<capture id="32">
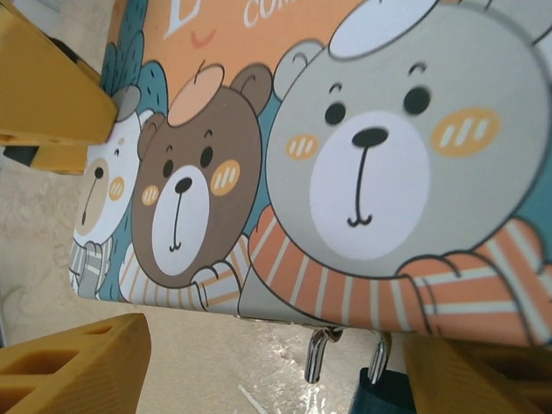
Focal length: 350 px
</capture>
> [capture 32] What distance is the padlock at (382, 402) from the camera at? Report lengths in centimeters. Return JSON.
{"value_cm": 9}
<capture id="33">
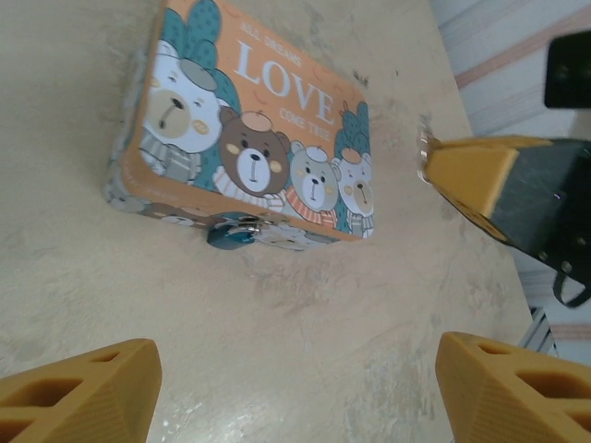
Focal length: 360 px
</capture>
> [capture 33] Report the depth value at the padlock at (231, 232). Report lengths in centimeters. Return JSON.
{"value_cm": 24}
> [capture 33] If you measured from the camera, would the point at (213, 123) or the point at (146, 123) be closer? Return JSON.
{"value": "point at (146, 123)"}
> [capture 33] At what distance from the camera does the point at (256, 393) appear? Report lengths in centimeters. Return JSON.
{"value_cm": 26}
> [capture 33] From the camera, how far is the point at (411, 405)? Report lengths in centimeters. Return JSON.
{"value_cm": 37}
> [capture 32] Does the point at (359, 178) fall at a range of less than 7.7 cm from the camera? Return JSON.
{"value": true}
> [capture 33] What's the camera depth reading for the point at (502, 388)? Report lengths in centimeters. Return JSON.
{"value_cm": 7}
